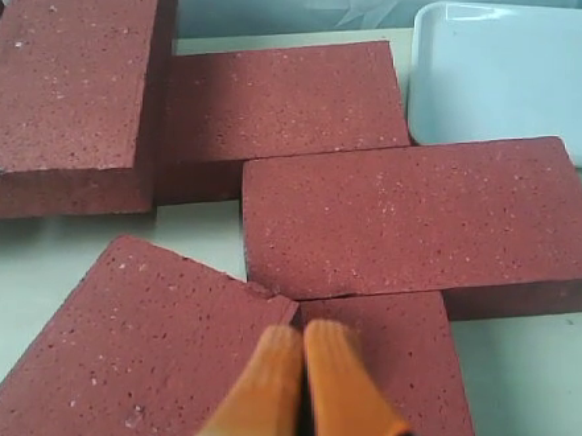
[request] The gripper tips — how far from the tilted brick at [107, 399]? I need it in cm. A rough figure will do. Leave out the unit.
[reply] 24
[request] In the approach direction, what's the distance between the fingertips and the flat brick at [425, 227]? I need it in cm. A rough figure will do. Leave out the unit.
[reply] 30
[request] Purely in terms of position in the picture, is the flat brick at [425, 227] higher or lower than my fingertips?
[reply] higher
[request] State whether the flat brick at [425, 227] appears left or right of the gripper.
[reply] right
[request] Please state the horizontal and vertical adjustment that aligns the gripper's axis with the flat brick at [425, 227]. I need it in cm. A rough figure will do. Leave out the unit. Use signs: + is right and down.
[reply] [8, 10]
